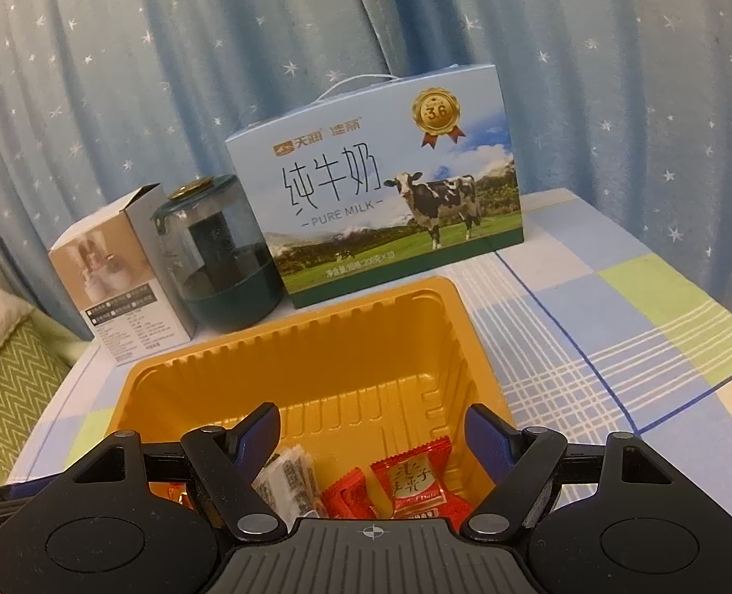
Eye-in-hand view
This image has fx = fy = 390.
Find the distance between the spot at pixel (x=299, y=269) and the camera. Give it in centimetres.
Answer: 42.0 cm
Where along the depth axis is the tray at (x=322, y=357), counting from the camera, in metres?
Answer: 0.287 m
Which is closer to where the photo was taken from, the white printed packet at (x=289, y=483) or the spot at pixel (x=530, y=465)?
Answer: The spot at pixel (x=530, y=465)
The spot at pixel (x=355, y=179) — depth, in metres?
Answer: 0.377 m
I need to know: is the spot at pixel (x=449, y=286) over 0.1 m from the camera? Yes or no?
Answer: Yes
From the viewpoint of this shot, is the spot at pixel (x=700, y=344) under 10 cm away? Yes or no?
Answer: No
